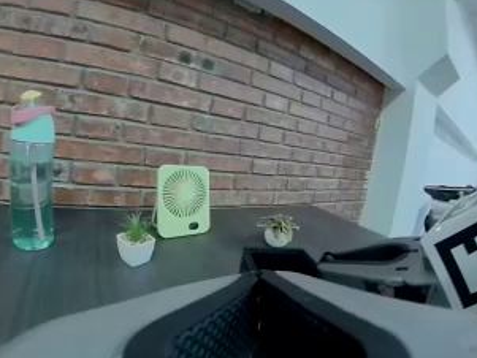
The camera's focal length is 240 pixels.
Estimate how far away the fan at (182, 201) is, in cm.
57.4
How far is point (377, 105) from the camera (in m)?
1.291
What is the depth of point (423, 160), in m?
1.344
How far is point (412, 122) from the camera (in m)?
1.181
